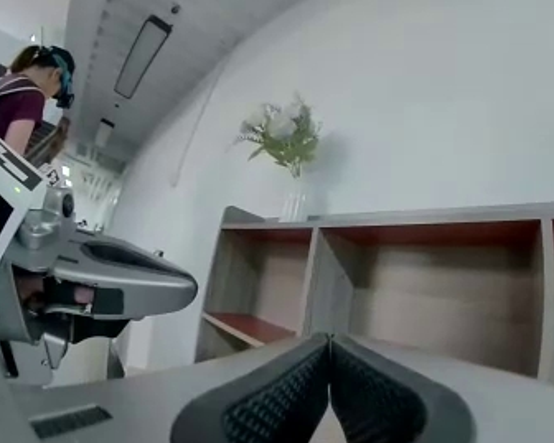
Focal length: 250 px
In this image, which is closer: pixel <399, 386> or pixel <505, 183>?
Pixel <399, 386>.

camera to pixel <340, 409> distance pls
Approx. 0.095 m.

In this picture, how far from the camera is pixel <535, 50>?
Approx. 0.322 m.

Estimate how far from the lens pixel <523, 185> is.
Approx. 0.325 m.

